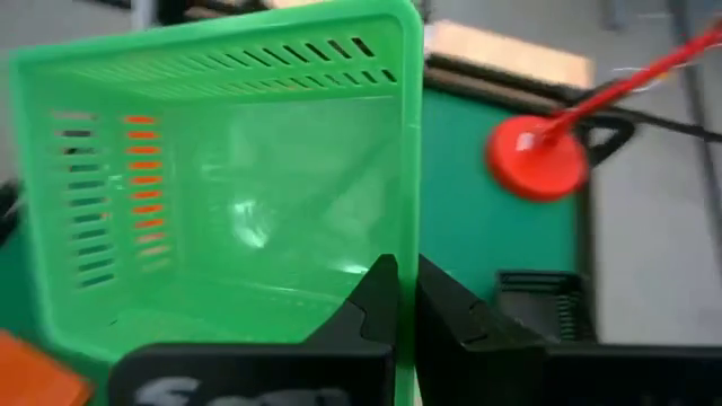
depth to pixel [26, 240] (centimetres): 45.0
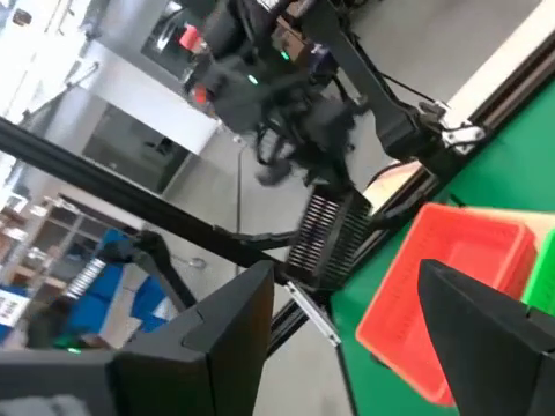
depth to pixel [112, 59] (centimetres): 479.3
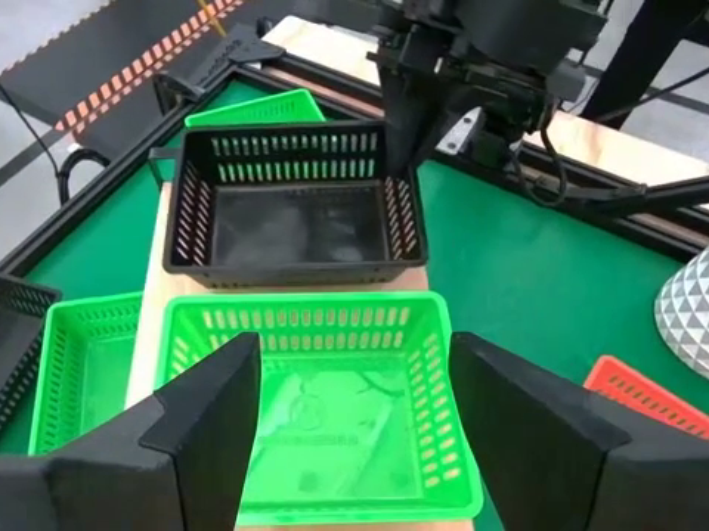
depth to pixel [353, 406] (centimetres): 28.5
